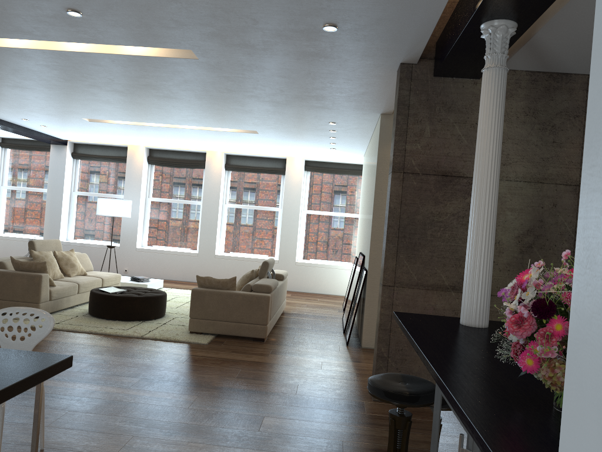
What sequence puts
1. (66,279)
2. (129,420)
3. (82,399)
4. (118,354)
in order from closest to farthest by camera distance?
(129,420), (82,399), (118,354), (66,279)

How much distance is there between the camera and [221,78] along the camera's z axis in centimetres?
561

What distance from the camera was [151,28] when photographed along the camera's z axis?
4.27m

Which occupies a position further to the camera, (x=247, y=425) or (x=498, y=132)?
(x=247, y=425)

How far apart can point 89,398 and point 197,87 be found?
362 cm

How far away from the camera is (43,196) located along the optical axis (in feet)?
40.9

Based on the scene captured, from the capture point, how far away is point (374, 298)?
262 inches

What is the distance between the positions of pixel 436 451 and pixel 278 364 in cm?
346

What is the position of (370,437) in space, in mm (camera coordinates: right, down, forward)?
(505, 1533, 3783)

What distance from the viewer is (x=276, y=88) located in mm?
5838

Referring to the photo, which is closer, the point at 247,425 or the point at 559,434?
the point at 559,434

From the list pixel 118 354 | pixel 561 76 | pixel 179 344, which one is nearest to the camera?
pixel 561 76

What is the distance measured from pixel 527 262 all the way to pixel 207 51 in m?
3.40

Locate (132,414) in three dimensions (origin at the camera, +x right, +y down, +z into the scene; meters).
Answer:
(-1.24, 1.39, 3.85)

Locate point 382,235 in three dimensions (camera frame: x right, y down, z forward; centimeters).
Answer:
(104, 12, 665)

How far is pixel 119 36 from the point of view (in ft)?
14.8

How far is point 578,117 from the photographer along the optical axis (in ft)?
14.8

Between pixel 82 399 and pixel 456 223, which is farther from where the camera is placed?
pixel 456 223

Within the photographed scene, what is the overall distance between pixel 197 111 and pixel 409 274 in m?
4.29

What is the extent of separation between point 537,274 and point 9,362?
2.34 metres

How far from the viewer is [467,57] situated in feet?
13.3

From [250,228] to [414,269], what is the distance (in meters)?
7.86

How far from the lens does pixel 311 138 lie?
29.4 ft
